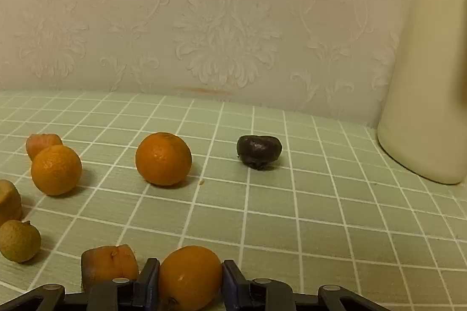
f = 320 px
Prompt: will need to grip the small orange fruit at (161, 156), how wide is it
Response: 0.043 m

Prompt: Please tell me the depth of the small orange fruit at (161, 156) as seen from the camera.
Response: 0.229 m

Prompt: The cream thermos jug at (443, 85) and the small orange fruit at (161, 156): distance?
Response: 0.277 m

